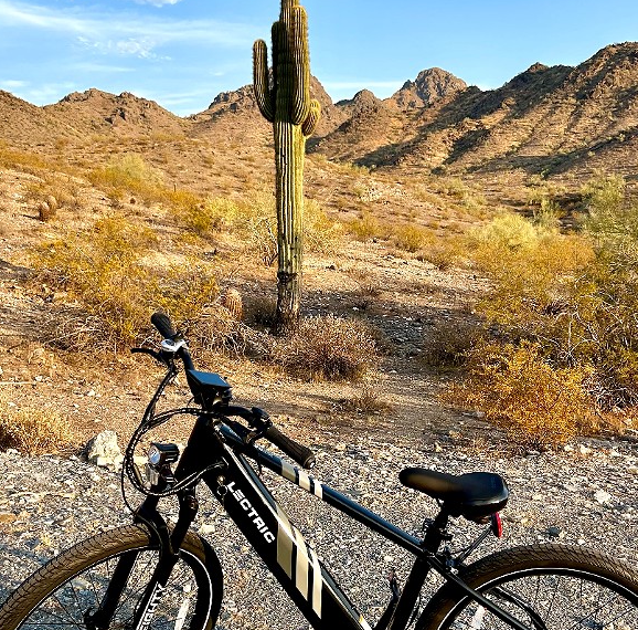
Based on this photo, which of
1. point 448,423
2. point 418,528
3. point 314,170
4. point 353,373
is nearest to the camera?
point 418,528

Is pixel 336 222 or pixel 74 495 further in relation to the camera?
pixel 336 222

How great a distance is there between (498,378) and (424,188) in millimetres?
34836

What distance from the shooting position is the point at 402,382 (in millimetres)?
8402

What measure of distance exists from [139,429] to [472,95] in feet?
277

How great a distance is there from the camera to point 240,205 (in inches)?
792

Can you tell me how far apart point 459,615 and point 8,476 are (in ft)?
12.3

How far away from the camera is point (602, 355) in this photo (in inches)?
294

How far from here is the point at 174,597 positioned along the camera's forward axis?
330 cm

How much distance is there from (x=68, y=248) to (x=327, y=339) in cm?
448

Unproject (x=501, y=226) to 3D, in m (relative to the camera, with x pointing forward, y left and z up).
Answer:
(23.14, -6.35, 3.07)

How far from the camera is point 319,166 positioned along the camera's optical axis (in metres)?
37.2

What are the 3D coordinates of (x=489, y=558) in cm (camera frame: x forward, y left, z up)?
(202, -53, -76)

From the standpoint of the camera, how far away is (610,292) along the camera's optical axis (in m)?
7.89

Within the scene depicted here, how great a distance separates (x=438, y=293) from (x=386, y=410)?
22.0 ft

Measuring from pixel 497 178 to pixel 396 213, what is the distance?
32.9 meters

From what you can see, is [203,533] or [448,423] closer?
[203,533]

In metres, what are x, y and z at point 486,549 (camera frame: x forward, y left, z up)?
(4.10, -1.06, -1.48)

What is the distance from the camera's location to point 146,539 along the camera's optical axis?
84.4 inches

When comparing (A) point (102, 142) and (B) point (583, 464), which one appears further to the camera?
(A) point (102, 142)

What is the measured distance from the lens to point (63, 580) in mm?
2091

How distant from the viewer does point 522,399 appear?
6.39m

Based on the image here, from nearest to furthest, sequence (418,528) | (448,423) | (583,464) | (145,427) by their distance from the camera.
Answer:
(145,427) < (418,528) < (583,464) < (448,423)
